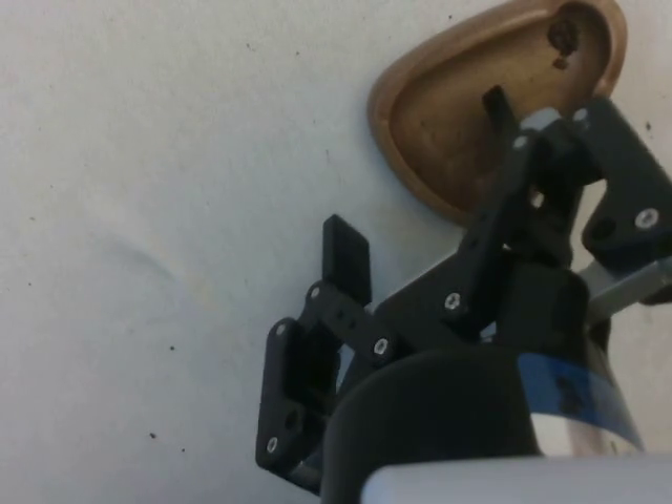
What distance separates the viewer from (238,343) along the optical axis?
323 mm

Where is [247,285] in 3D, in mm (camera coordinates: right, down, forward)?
(-44, 11, 307)

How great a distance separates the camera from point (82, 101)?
27.8 cm

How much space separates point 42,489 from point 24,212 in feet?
0.603

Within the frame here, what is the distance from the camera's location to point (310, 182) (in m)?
0.280

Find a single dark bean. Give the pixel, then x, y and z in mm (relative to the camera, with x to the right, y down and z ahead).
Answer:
(562, 39), at (83, -83, 237)

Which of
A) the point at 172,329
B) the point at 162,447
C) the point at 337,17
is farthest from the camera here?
the point at 162,447

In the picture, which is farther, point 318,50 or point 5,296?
point 5,296

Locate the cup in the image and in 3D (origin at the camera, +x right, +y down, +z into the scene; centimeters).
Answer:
(462, 116), at (4.9, -5.8, 25.3)

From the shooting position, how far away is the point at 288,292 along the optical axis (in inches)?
12.06

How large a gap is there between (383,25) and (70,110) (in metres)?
0.140

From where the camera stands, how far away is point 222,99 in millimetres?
269

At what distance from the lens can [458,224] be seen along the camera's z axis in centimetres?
27.7

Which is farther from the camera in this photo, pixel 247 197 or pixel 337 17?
pixel 247 197

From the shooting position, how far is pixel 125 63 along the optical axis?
0.268 meters

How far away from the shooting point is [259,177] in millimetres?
282

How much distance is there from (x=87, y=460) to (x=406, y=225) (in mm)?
237

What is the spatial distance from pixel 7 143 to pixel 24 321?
0.096m

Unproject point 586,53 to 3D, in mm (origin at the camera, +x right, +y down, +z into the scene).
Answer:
(91, -77, 237)
